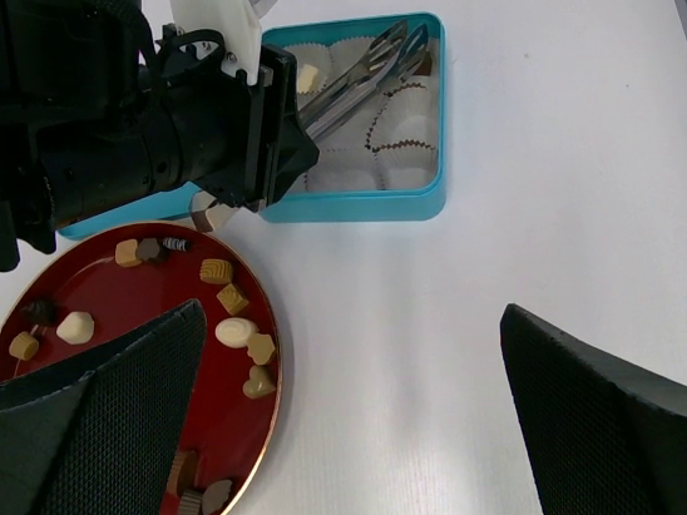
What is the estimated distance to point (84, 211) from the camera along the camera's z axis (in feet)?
0.74

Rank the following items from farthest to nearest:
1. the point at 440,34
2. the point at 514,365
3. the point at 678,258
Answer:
1. the point at 440,34
2. the point at 678,258
3. the point at 514,365

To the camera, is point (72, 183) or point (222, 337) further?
point (222, 337)

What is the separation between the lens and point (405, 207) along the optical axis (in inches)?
16.46

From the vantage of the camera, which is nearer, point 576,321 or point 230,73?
point 230,73

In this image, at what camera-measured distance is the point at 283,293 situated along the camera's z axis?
45.5cm

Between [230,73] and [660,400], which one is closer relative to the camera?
[660,400]

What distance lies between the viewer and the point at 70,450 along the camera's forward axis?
0.270 feet

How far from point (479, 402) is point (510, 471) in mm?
54

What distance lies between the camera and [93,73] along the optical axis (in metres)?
0.19

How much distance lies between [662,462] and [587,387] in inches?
0.91

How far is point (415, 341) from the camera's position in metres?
0.41

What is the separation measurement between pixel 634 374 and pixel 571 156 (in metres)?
0.39

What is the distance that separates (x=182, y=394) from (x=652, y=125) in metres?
0.45

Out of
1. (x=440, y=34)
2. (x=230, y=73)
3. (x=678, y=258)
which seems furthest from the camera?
(x=440, y=34)

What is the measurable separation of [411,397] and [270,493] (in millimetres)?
141

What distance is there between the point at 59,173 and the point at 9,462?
0.17m

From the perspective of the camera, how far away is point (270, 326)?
43.9 centimetres

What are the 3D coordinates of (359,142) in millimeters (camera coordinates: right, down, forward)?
(15, -108, 460)

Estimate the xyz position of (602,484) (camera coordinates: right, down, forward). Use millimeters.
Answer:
(46, 41, 86)

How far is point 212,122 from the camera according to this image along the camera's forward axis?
0.27 meters

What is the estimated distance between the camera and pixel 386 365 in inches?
16.29

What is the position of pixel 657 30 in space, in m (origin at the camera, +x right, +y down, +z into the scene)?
(0.295, -0.213, 0.446)
